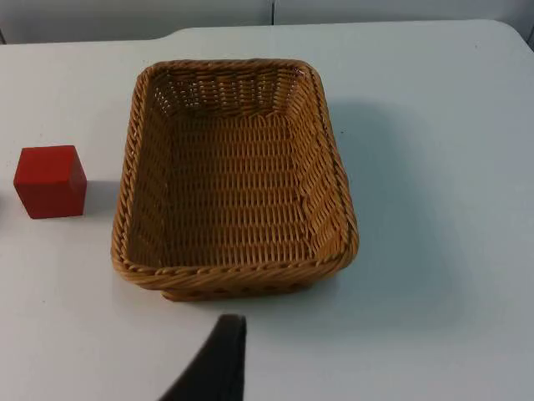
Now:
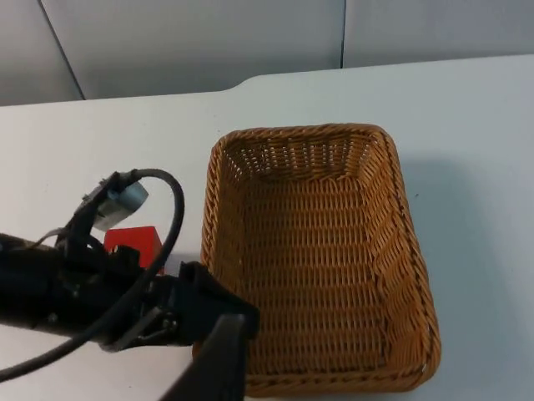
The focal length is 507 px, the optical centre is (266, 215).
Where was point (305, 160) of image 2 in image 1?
[234, 96]
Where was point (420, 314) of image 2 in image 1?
[340, 213]
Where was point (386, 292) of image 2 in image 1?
[311, 209]
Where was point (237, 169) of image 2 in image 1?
[164, 101]
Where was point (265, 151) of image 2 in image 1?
[194, 85]
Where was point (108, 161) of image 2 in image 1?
[29, 97]
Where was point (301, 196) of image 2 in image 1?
[230, 131]
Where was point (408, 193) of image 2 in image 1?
[333, 130]
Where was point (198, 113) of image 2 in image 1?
[127, 57]
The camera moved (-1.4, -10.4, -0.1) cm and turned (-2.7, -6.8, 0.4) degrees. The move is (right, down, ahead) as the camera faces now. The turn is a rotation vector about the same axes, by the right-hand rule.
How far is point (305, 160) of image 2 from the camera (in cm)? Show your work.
Same point in image 1: (234, 96)
Lens distortion: small
With the camera's turn undone = (234, 96) rotated by (2.7, 6.8, -0.4) degrees = (293, 71)
Disparity in y = 71 - 160 = -89 px
Pixels from centre = 71 - 215 = -144 px
Depth = (focal length · move down - pixels from centre · move ahead) / disparity = (507 · (-10.4) - (-144) · (-0.1)) / (-89) = (-5272.8 - 14.4) / (-89) = -5287.2 / (-89) = 59.4 cm
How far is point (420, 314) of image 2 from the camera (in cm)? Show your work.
Same point in image 1: (340, 213)
Lens distortion: small
With the camera's turn undone = (340, 213) rotated by (2.7, 6.8, -0.4) degrees = (403, 188)
Disparity in y = 188 - 314 = -126 px
Pixels from centre = 188 - 215 = -27 px
Depth = (focal length · move down - pixels from centre · move ahead) / disparity = (507 · (-10.4) - (-27) · (-0.1)) / (-126) = (-5272.8 - 2.7) / (-126) = -5275.5 / (-126) = 41.9 cm
